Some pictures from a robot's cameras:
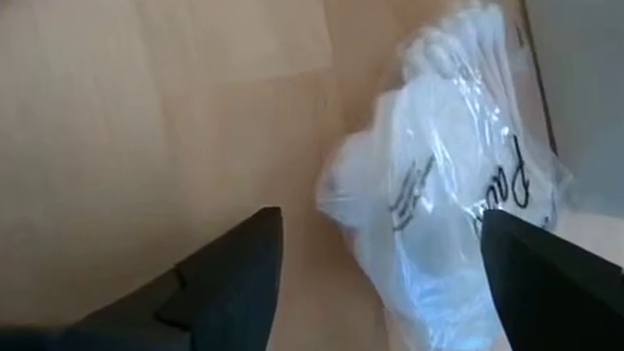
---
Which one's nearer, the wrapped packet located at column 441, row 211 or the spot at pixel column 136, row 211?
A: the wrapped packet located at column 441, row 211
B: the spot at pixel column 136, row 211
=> B: the spot at pixel column 136, row 211
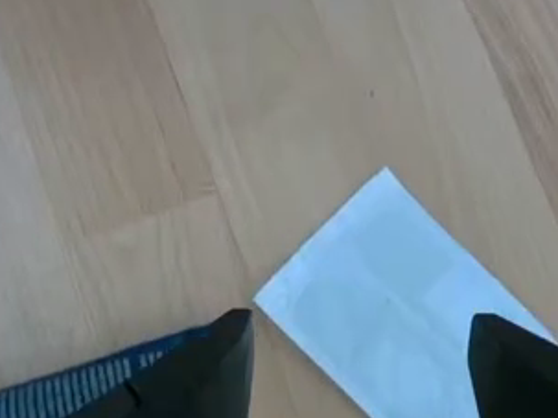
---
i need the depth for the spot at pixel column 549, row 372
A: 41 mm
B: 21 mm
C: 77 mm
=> C: 77 mm
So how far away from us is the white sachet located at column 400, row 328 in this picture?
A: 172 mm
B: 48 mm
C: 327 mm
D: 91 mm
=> A: 172 mm
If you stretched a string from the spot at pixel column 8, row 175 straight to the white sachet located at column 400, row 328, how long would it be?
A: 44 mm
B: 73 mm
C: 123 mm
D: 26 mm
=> C: 123 mm
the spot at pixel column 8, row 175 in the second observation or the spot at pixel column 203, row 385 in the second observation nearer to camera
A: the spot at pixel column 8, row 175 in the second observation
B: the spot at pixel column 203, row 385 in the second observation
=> B: the spot at pixel column 203, row 385 in the second observation
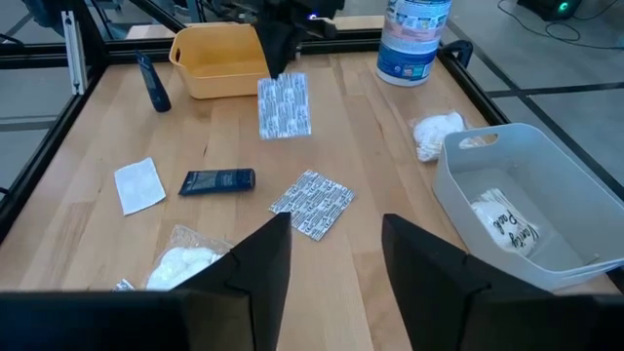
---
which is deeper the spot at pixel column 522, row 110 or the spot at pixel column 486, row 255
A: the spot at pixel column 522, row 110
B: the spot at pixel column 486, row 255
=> A: the spot at pixel column 522, row 110
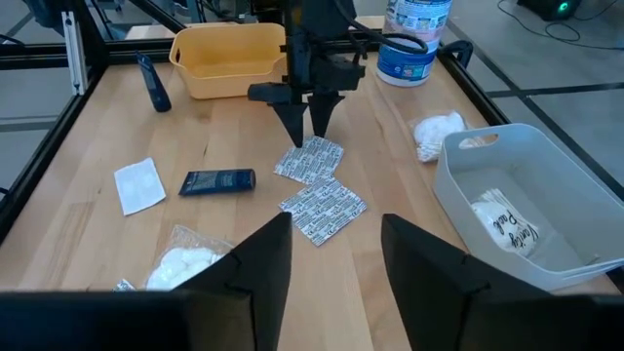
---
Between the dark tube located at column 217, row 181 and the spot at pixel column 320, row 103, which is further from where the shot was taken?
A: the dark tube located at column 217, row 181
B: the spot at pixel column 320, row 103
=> B: the spot at pixel column 320, row 103
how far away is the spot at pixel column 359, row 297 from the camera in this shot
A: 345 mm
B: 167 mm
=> A: 345 mm
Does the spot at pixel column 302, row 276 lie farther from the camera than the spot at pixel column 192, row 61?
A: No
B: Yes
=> A: No
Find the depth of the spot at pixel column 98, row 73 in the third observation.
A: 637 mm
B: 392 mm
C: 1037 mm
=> A: 637 mm
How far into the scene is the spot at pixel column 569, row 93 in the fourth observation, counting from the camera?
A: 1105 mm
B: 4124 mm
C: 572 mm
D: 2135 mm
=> D: 2135 mm
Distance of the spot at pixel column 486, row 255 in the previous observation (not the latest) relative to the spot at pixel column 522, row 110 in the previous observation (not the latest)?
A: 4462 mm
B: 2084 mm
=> B: 2084 mm
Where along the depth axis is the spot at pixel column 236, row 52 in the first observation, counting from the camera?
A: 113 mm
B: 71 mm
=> A: 113 mm
